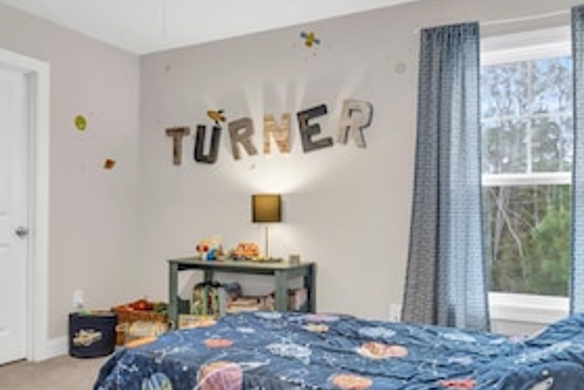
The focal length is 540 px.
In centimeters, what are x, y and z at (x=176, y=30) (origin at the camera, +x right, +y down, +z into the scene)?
(-92, -130, 424)

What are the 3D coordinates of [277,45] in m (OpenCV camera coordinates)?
(-0.12, -1.17, 4.23)

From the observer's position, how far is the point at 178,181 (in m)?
4.63

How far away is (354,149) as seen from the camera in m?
3.91

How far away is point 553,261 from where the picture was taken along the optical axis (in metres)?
3.41

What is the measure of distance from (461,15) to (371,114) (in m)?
0.85

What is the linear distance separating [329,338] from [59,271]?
2639mm

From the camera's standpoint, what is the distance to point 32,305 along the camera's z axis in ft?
12.8

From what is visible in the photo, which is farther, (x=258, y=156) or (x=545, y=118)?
(x=258, y=156)

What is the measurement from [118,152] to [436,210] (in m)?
2.73

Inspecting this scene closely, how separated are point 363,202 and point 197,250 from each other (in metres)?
1.41

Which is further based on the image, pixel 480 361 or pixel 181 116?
pixel 181 116

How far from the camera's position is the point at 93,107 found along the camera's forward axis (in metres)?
4.38

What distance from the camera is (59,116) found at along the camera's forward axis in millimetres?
4076

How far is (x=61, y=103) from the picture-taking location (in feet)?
13.4

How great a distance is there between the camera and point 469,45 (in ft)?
11.4

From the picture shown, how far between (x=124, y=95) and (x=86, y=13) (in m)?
0.93

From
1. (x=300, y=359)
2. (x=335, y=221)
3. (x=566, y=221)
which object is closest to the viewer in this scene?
(x=300, y=359)

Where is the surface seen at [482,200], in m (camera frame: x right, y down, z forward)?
(1.19, 0.04, 3.42)

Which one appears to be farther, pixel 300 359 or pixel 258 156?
pixel 258 156

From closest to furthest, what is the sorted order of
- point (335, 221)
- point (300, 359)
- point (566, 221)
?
1. point (300, 359)
2. point (566, 221)
3. point (335, 221)

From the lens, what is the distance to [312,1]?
3686 millimetres

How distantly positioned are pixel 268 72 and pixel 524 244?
2.25 metres
